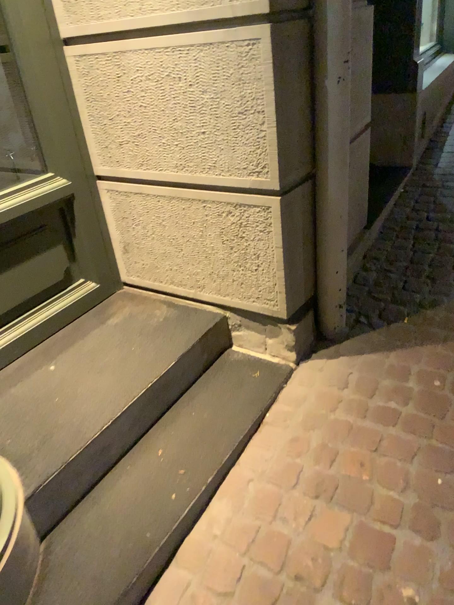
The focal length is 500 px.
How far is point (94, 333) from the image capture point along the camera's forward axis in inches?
75.5

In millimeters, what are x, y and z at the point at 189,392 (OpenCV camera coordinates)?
(-132, 347, 1793)

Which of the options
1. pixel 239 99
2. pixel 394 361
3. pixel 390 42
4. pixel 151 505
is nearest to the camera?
pixel 151 505

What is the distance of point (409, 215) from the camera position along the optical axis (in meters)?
2.73

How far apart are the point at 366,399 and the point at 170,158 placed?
107cm

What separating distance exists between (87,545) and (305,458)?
2.17ft

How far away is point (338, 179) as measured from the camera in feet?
5.39

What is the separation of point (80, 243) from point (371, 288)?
124cm

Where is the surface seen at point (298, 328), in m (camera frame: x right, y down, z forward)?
(0.27, 0.12, 1.87)

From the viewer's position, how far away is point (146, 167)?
1.82 m

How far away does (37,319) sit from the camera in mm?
1874

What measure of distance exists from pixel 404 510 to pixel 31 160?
2156 millimetres

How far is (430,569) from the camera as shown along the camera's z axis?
47.6 inches

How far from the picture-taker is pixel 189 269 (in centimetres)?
194

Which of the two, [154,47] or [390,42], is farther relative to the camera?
[390,42]

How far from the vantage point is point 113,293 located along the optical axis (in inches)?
85.0

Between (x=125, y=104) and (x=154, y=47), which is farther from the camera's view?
(x=125, y=104)

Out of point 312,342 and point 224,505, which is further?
point 312,342

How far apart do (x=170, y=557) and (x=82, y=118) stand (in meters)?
1.51

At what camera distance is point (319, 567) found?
125 cm

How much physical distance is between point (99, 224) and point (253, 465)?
44.0 inches

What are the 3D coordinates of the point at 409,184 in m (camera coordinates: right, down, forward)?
(1.12, -0.68, 3.05)

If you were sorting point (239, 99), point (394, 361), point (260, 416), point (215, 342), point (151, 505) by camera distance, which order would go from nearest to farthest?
point (151, 505)
point (239, 99)
point (260, 416)
point (394, 361)
point (215, 342)
